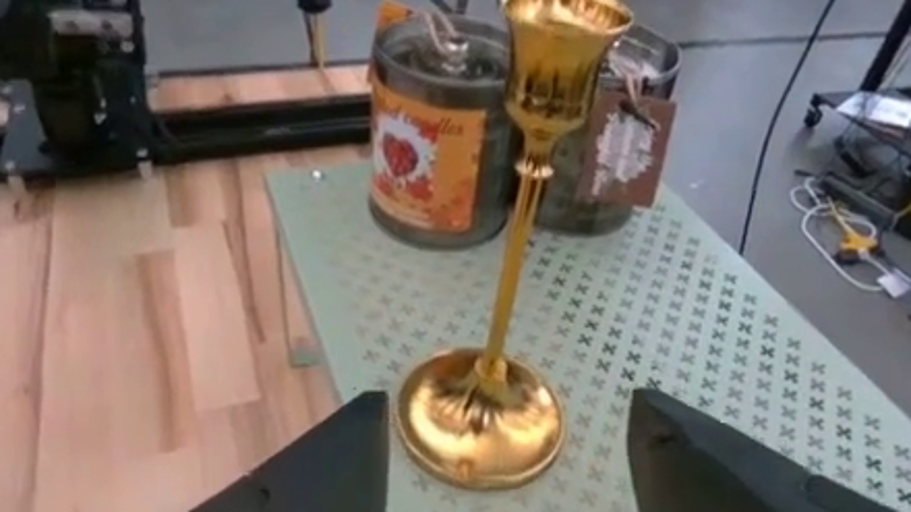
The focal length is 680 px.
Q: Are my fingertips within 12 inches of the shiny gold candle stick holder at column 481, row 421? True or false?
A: True
